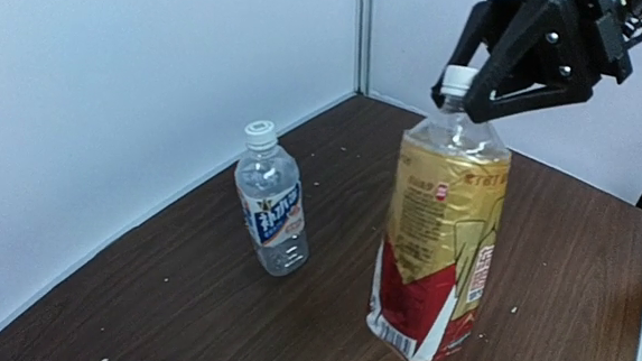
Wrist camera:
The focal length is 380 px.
Question: If you measured both the bottle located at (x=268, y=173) and the white cap located at (x=260, y=131), which would turn out narrower?
Answer: the white cap

Question: Considering the location of the bottle located at (x=268, y=173), what displacement along the camera's left/right, up/down and forward/back would the white cap located at (x=260, y=131) need to reach it? [meters] A rough figure will do.
Answer: 0.00 m to the right; 0.04 m down; 0.02 m forward

